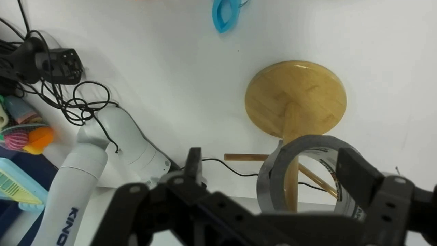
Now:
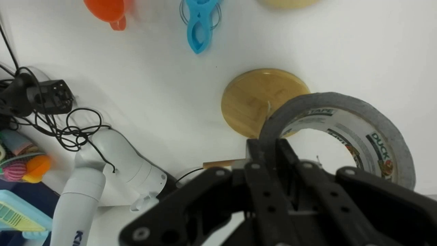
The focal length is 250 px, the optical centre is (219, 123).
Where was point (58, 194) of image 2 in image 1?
[57, 168]
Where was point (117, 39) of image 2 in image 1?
[136, 9]
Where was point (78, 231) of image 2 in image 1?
[73, 208]
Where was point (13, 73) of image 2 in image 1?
[23, 36]
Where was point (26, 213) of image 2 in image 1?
[24, 183]
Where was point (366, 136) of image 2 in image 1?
moved
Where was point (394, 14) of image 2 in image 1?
out of view
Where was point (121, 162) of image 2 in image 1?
[125, 143]
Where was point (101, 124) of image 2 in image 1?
[108, 101]
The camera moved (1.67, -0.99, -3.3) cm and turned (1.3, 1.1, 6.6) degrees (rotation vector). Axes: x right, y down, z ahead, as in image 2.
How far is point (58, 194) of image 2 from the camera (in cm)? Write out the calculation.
Match in image 1: (57, 168)
Lens distortion: small
Without the rotation = (57, 168) rotated by (-1.3, -1.1, -6.6) degrees = (56, 193)
Disparity in x = 56 - 58 = -2 px, too small to triangulate
Depth by eye ≈ 89.4 cm
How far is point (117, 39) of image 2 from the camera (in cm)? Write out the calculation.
Match in image 1: (136, 9)
Lens distortion: small
Without the rotation = (136, 9) rotated by (-1.3, -1.1, -6.6) degrees = (119, 25)
Disparity in y = 25 - 39 = -14 px
Pixels from centre = 25 - 123 = -98 px
Depth = (focal length * move down - pixels from centre * move ahead) / disparity = (250 * (-0.99) - (-98) * (-3.3)) / (-14) = (-247.5 - 323.4) / (-14) = -570.9 / (-14) = 40.8 cm
